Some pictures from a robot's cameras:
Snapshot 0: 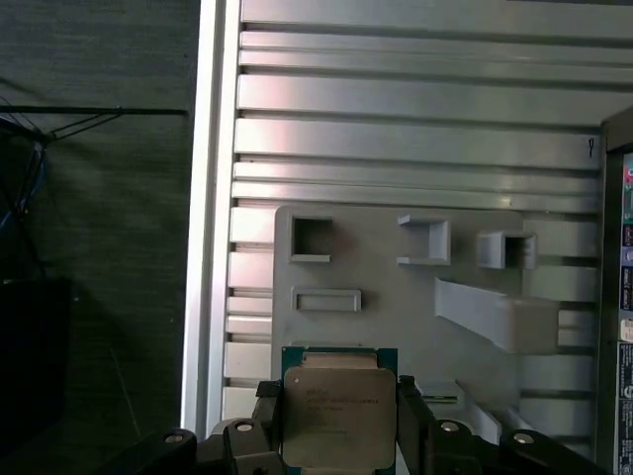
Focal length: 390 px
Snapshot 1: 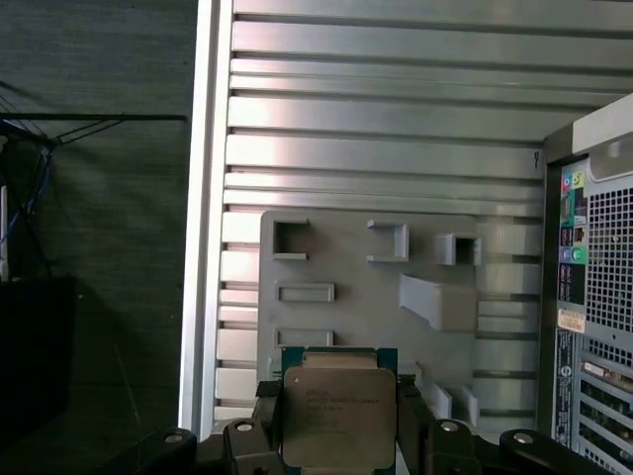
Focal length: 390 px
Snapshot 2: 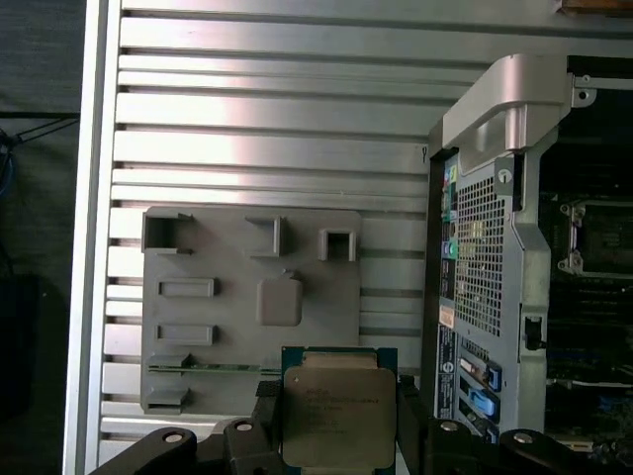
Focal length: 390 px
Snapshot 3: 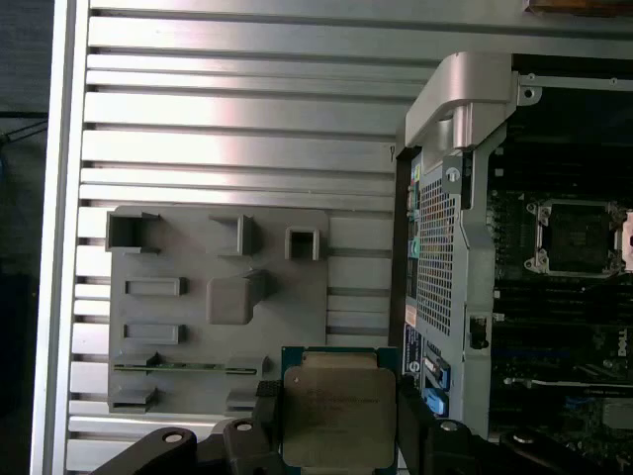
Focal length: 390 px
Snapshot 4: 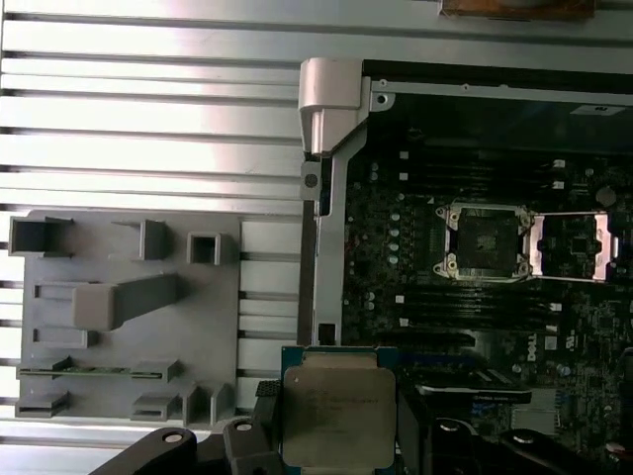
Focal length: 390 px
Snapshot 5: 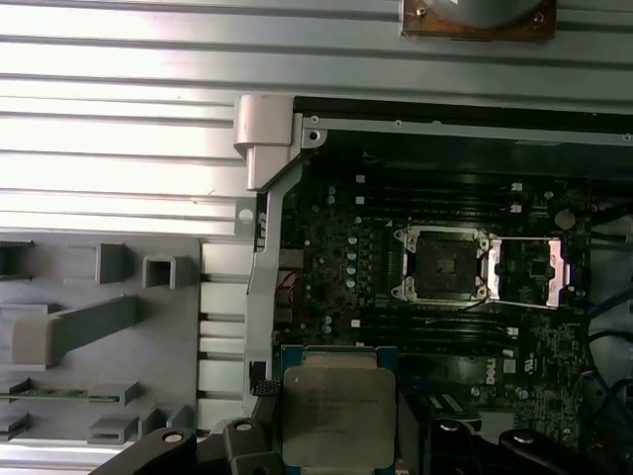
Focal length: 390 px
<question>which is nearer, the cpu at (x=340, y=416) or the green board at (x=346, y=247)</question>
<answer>When the cpu at (x=340, y=416) and the green board at (x=346, y=247) are compared by distance to the camera, the closer is the cpu.</answer>
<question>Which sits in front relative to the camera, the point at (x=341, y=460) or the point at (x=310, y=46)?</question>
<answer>Of the point at (x=341, y=460) and the point at (x=310, y=46), the lower depth value goes to the point at (x=341, y=460).</answer>
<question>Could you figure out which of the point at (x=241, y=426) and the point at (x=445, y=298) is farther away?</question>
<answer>Comparing how far the point at (x=241, y=426) and the point at (x=445, y=298) are from the camera, the farther is the point at (x=445, y=298).</answer>
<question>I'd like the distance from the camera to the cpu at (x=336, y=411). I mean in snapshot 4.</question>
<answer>The camera is separated from the cpu at (x=336, y=411) by 14.8 cm.</answer>
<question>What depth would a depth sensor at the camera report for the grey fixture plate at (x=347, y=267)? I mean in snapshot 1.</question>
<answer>The camera is separated from the grey fixture plate at (x=347, y=267) by 39.6 cm.</answer>
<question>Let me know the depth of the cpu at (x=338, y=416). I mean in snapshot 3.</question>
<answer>The distance from the camera to the cpu at (x=338, y=416) is 14.7 cm.</answer>
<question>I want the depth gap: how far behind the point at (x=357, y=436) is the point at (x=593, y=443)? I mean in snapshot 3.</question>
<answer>The depth gap between the point at (x=357, y=436) and the farther point at (x=593, y=443) is 23.3 cm.</answer>
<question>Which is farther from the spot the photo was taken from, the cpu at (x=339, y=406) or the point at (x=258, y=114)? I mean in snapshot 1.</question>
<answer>Comparing the point at (x=258, y=114) and the cpu at (x=339, y=406), the more distant object is the point at (x=258, y=114).</answer>
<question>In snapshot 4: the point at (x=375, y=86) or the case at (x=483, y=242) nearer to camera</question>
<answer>The nearer to the camera, of the point at (x=375, y=86) and the case at (x=483, y=242), is the point at (x=375, y=86).</answer>
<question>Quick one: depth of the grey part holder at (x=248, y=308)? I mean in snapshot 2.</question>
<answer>From the lens, the grey part holder at (x=248, y=308) is about 39.5 cm away.</answer>
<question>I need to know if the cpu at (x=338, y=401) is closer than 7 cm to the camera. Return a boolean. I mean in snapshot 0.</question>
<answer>false</answer>
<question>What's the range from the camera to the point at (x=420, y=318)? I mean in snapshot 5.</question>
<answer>The z-distance from the camera to the point at (x=420, y=318) is 37.9 cm.</answer>
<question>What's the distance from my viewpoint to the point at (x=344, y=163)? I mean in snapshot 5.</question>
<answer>As far as I can tell, the point at (x=344, y=163) is 36.2 cm from the camera.</answer>
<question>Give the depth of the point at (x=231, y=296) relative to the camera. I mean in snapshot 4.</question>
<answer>The photo places the point at (x=231, y=296) at a depth of 39.6 cm.</answer>
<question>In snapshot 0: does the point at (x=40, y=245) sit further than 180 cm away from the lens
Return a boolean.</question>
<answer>false</answer>
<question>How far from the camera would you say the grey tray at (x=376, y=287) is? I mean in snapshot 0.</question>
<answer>The z-distance from the camera to the grey tray at (x=376, y=287) is 34.2 cm.</answer>
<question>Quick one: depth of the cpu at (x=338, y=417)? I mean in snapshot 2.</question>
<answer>Seen from the camera, the cpu at (x=338, y=417) lies at a depth of 14.7 cm.</answer>
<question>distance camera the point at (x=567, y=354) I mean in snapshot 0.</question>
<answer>In camera coordinates, the point at (x=567, y=354) has a depth of 34.8 cm.</answer>
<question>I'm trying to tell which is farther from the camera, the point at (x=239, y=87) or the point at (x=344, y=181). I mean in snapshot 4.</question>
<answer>Between the point at (x=239, y=87) and the point at (x=344, y=181), the one lying at greater depth is the point at (x=239, y=87).</answer>
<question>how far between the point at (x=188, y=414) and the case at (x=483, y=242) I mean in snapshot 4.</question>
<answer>The direct distance between the point at (x=188, y=414) and the case at (x=483, y=242) works out to 31.9 cm.</answer>
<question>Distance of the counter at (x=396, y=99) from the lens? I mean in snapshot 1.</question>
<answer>Relative to the camera, the counter at (x=396, y=99) sits at a depth of 40.6 cm.</answer>
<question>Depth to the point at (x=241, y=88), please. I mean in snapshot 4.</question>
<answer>The depth at the point at (x=241, y=88) is 40.6 cm.</answer>
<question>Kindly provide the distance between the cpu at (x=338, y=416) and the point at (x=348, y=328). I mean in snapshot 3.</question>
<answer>Taking depth into account, the cpu at (x=338, y=416) and the point at (x=348, y=328) are 25.6 cm apart.</answer>
